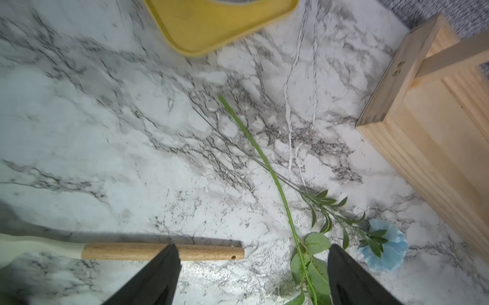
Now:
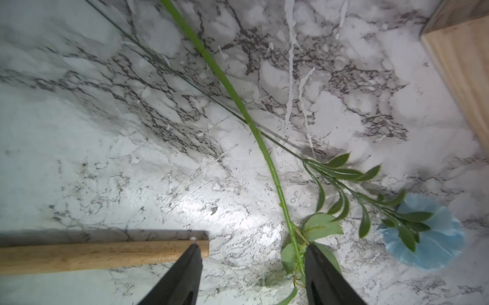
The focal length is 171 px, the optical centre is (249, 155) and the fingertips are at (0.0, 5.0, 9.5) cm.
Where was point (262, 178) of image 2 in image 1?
[276, 205]
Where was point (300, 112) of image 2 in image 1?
[296, 165]
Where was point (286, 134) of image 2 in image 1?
[289, 177]
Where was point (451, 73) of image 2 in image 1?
[376, 145]
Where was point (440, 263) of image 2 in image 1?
[396, 262]
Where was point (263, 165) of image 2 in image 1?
[277, 196]
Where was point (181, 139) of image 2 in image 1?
[232, 179]
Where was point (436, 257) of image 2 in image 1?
[393, 259]
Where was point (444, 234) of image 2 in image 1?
[395, 242]
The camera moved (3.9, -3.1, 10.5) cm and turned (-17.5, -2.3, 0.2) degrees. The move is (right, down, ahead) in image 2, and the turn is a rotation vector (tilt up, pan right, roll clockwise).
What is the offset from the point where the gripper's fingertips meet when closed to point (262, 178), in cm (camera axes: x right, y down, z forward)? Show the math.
In image 1: (276, 205)
Lens distortion: small, but non-square pixels can throw off triangulation
Estimated depth ≈ 15.9 cm
Right of the camera = (x - centre x) · depth / focal length = (262 - 249) · 15.9 / 171 = 1.2 cm
Down from the camera = (y - centre y) · depth / focal length = (178 - 155) · 15.9 / 171 = 2.1 cm
Offset = (right, down, depth) - fingertips = (1.2, 2.1, 15.9) - (0.0, 5.0, 9.5) = (1.2, -2.9, 6.4) cm
Between the fingers? no
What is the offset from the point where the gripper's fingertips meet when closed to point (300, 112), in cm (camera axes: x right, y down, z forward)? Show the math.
In image 1: (296, 165)
Lens distortion: small
Corrected for the turn = (296, 165) rotated by (17.5, 2.3, -0.2) degrees = (305, 111)
Shift in x = 305 - 300 = 5 px, too small to triangulate
Estimated depth ≈ 14.8 cm
Right of the camera ≈ 4.4 cm
Down from the camera ≈ -3.5 cm
Offset = (right, down, depth) - fingertips = (4.4, -3.5, 14.8) - (0.0, 5.0, 9.5) = (4.4, -8.5, 5.3) cm
Between the fingers? no
